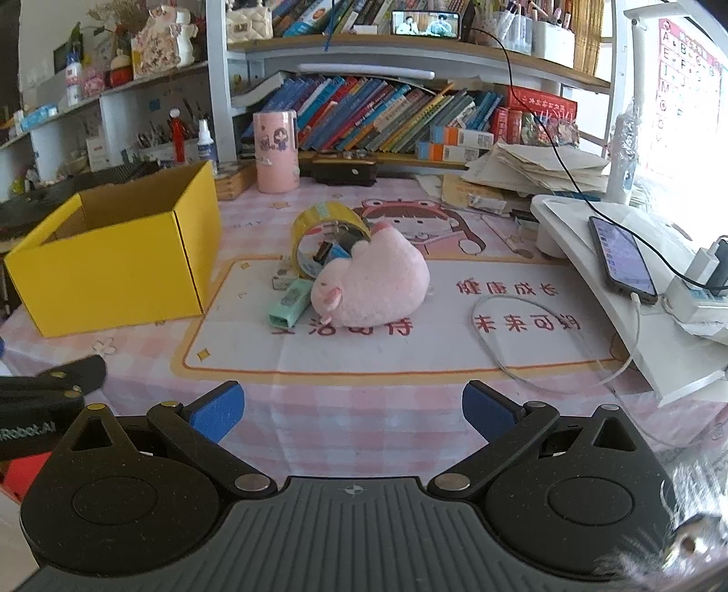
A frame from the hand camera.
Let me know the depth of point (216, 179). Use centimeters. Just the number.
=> 59.0
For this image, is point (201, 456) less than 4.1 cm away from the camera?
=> no
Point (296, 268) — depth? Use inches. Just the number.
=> 13.9
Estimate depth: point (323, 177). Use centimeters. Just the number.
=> 65.6
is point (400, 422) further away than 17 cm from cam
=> yes
